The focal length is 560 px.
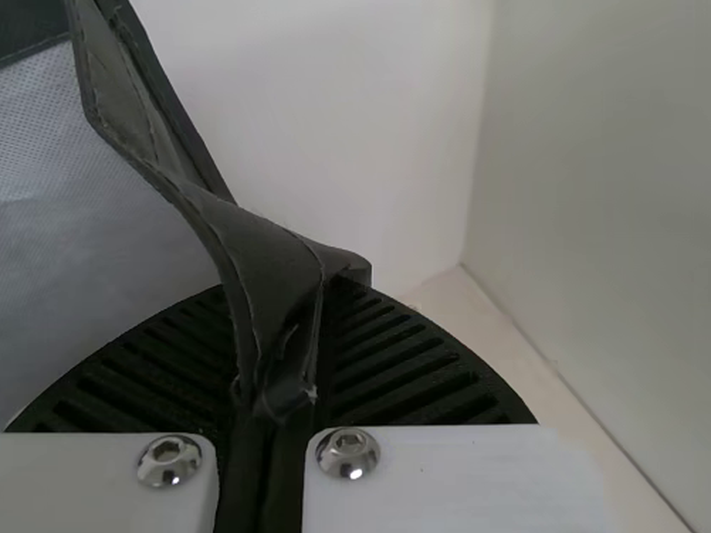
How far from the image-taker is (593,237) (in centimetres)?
38.7

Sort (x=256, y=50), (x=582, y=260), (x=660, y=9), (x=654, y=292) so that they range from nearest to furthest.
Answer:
1. (x=660, y=9)
2. (x=256, y=50)
3. (x=654, y=292)
4. (x=582, y=260)

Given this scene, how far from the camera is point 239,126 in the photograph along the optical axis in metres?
0.339

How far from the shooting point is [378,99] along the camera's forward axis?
0.382 meters

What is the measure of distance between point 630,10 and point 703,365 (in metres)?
0.215

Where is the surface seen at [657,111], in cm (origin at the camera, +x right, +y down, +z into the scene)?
(15.9, -8.2, 29.6)

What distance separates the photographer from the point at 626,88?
30.7 cm

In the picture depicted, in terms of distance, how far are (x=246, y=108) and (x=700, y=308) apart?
294mm

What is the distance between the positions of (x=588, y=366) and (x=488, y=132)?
20.5 cm

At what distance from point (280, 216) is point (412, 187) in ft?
0.392

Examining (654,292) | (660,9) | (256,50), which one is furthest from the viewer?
(654,292)

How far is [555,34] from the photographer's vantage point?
13.07 inches

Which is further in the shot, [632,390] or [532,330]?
[532,330]

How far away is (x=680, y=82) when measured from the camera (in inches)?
10.89

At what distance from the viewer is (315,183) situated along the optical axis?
0.410 meters

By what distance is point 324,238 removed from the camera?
18.04 inches

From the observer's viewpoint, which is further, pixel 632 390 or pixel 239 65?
pixel 632 390

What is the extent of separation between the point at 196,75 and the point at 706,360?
34.5 centimetres

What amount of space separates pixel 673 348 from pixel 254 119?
305 mm

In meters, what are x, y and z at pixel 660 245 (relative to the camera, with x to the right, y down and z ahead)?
(0.182, -0.012, 0.339)

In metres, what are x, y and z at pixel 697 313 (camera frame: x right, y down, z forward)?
(0.202, 0.028, 0.337)

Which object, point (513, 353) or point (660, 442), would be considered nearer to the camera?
point (660, 442)

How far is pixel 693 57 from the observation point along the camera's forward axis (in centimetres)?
26.4
